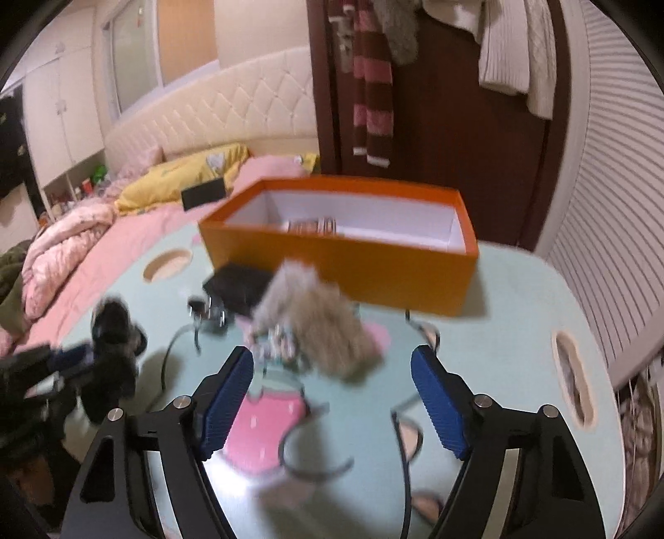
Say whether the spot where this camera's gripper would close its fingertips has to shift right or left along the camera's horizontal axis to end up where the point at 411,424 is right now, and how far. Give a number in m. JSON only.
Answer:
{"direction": "right", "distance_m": 0.049}

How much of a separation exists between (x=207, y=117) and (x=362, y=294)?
3.667 ft

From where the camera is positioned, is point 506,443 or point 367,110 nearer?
point 506,443

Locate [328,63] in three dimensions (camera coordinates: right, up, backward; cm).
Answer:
(-0.7, 67.8, -57.9)

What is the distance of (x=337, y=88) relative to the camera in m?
0.64

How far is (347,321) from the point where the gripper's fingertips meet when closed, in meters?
0.03

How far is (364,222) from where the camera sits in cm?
30.3

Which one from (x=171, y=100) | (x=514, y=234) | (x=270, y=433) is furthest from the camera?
(x=171, y=100)

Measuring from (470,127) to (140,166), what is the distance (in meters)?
1.58

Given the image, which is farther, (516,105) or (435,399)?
(516,105)

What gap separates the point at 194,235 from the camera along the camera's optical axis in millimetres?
346

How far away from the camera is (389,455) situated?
0.393 ft

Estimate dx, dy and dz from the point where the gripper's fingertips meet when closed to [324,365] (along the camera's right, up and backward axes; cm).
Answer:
(-0.5, -1.7, -2.5)

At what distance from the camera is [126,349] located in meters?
0.13

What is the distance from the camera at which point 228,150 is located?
2.628 feet

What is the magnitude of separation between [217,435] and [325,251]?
0.482ft

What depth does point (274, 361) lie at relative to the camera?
0.18 meters

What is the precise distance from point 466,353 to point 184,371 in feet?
0.72

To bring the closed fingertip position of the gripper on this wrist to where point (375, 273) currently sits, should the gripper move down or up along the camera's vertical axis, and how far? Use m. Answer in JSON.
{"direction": "up", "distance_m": 0.042}

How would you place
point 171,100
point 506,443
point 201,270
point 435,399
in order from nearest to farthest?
point 506,443 → point 435,399 → point 201,270 → point 171,100

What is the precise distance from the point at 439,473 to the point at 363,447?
5.0cm

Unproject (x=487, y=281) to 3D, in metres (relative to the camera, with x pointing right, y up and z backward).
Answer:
(0.164, -0.001, -0.229)

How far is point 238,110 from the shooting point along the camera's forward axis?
793mm

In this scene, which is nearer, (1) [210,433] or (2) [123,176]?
(1) [210,433]

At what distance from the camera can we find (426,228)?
0.28 metres

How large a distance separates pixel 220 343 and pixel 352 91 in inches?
31.34

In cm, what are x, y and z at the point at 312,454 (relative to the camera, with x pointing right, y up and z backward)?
(-1.0, -10.2, -12.3)
